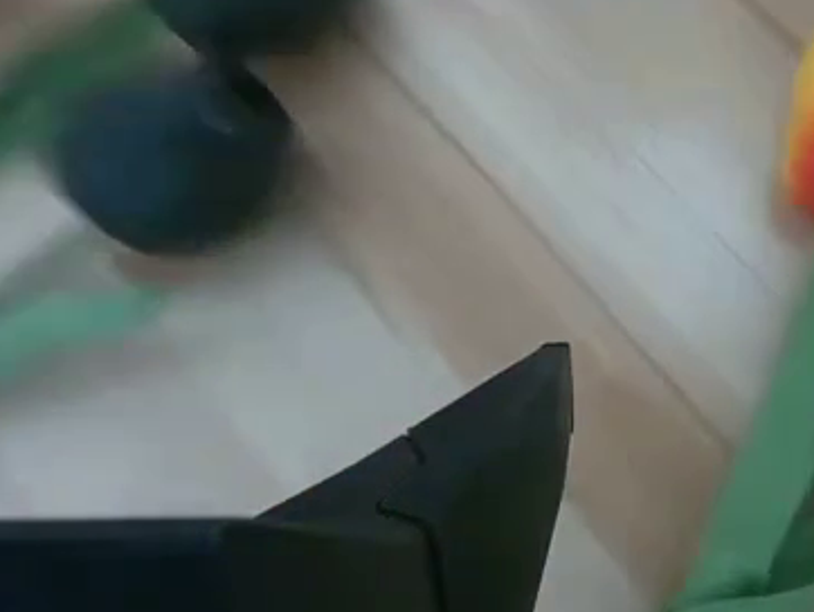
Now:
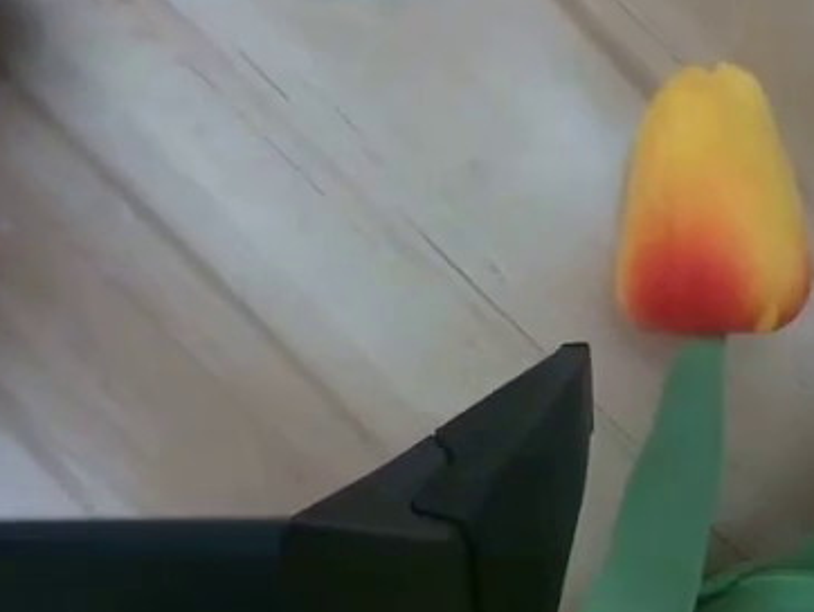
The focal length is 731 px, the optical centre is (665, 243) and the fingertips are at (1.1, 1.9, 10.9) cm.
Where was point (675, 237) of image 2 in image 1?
out of view
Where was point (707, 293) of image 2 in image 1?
out of view
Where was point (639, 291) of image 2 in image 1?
[801, 172]
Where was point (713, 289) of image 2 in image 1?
out of view
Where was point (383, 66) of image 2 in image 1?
[610, 39]
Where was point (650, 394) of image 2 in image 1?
[801, 270]
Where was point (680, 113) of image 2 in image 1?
out of view
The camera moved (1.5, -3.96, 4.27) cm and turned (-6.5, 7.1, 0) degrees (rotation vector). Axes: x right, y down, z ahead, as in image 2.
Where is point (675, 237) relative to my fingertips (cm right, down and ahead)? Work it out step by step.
Match in image 1: out of view, so can't triangulate
Depth by eye ≈ 11.6 cm
Right of the camera = (x − centre x) × depth / focal length = (675 − 665) × 11.6 / 731 = 0.2 cm
Down from the camera = (y − centre y) × depth / focal length = (237 − 243) × 11.6 / 731 = -0.1 cm
From the fingertips = (right, down, depth) − fingertips = (0.2, -0.1, 11.6) − (1.1, 1.9, 10.9) = (-0.9, -2.0, 0.7) cm
Between the fingers? maybe
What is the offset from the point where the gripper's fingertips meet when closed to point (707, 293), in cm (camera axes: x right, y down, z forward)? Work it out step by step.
Match in image 1: out of view, so can't triangulate
Depth by eye ≈ 11.7 cm
Right of the camera = (x − centre x) × depth / focal length = (707 − 665) × 11.7 / 731 = 0.7 cm
Down from the camera = (y − centre y) × depth / focal length = (293 − 243) × 11.7 / 731 = 0.8 cm
From the fingertips = (right, down, depth) − fingertips = (0.7, 0.8, 11.7) − (1.1, 1.9, 10.9) = (-0.4, -1.1, 0.8) cm
Between the fingers? maybe
